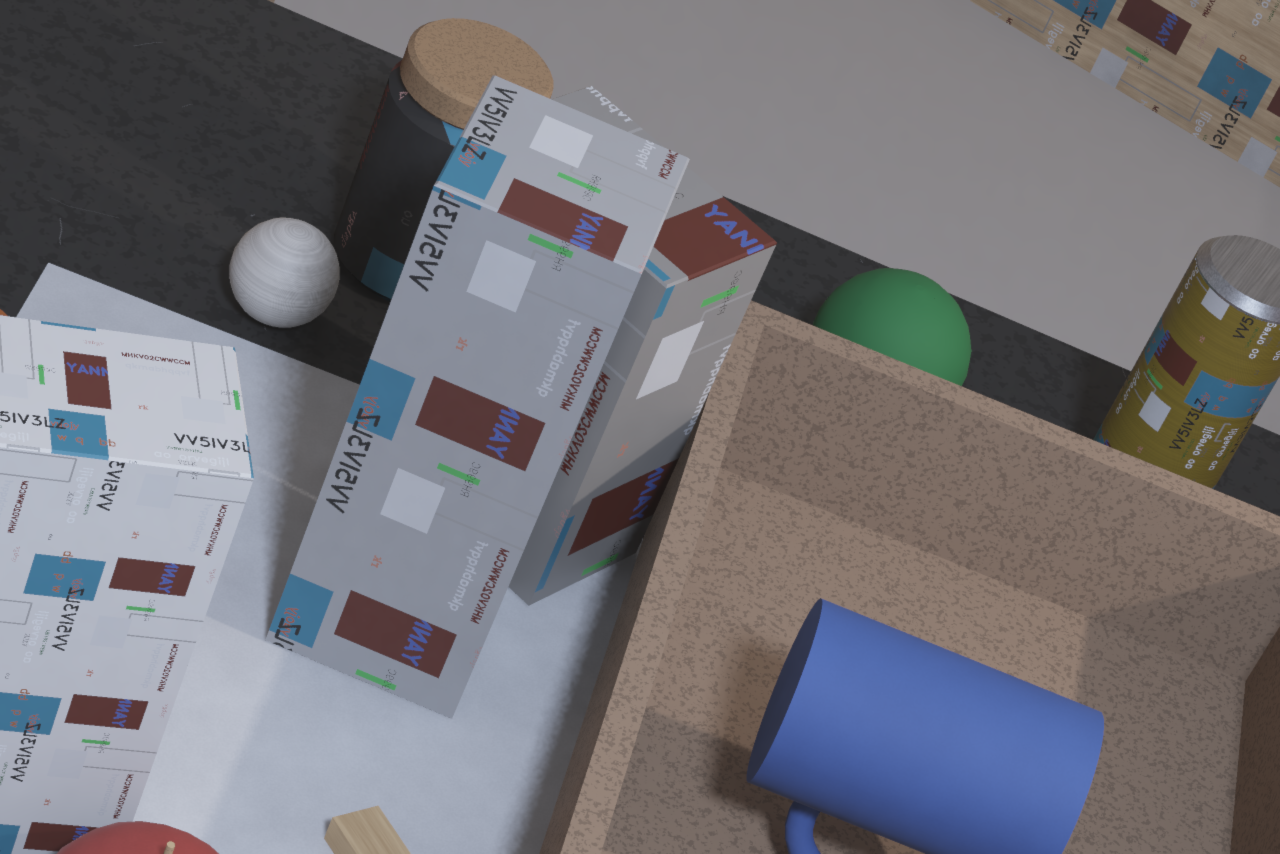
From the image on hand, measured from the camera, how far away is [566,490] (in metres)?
1.241

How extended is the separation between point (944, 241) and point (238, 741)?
216.9cm

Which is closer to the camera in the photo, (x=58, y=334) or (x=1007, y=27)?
(x=58, y=334)

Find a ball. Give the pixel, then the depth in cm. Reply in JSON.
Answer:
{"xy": [284, 272], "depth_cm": 131.8}

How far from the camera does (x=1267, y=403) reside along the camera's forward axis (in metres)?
3.254

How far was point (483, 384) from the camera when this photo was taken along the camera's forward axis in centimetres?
112.8

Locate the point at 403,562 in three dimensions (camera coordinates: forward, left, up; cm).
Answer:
(117.8, 8.1, -4.6)

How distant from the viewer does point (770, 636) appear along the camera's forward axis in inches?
51.24

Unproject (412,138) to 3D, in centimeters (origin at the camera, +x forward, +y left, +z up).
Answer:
(133.5, 8.8, 11.2)

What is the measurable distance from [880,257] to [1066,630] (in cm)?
187.4

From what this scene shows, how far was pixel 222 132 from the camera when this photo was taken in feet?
4.705

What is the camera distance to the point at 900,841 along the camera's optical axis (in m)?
1.166

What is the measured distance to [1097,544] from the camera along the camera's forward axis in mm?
1354

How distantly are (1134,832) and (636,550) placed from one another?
0.216 meters

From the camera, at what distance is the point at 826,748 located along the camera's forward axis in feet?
3.749

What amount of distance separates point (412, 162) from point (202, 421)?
1.204ft

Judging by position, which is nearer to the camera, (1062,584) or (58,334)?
(58,334)

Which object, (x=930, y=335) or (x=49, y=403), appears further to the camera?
(x=930, y=335)

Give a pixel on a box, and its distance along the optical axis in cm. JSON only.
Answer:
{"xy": [473, 392], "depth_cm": 113.1}
